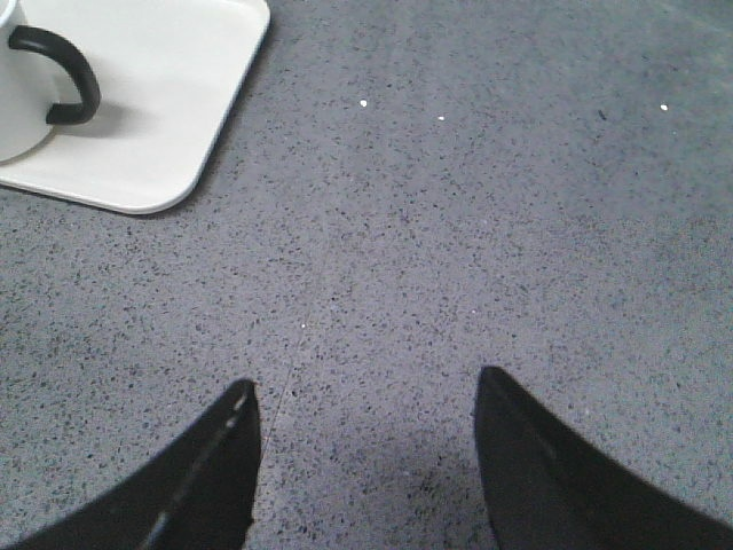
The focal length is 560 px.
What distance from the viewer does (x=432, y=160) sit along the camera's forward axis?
0.391 metres

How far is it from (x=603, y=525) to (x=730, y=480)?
0.299 m

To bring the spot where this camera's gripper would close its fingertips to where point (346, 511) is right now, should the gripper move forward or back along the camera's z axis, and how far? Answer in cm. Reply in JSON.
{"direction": "forward", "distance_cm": 15.7}

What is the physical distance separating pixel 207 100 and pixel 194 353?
7.39 inches

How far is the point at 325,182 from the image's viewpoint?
37.3cm

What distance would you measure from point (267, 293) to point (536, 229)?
178 millimetres

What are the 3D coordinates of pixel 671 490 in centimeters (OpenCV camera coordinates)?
(15.9, 11.8, 29.2)

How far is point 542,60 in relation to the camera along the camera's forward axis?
1.493ft

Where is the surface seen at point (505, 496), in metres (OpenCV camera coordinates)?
(0.024, 0.040, 0.097)

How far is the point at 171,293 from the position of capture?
32.3 cm

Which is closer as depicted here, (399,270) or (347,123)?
(399,270)

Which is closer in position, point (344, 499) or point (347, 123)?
point (344, 499)

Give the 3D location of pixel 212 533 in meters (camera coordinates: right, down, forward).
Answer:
(-0.022, 0.039, 0.081)

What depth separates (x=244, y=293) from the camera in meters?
0.327

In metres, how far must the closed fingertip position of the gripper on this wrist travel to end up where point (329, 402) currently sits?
0.189

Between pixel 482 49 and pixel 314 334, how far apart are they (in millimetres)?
280

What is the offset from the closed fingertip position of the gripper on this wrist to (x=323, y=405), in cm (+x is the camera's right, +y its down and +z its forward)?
(-2.4, 4.4, 18.2)

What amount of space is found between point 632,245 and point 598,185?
51 millimetres

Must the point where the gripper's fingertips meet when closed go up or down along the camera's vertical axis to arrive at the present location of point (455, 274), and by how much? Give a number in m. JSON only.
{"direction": "up", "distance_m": 0.024}

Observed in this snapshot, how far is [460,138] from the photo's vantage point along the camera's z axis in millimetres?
405

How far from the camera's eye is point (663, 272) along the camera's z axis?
361 millimetres

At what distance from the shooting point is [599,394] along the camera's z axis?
12.40 inches

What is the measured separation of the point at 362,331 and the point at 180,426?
10.7cm

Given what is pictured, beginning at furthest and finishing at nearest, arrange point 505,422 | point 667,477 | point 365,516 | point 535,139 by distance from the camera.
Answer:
point 535,139 > point 667,477 > point 365,516 > point 505,422

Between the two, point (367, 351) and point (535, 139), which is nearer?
point (367, 351)

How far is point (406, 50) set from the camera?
17.59 inches

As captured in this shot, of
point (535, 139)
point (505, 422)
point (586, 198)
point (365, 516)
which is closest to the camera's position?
point (505, 422)
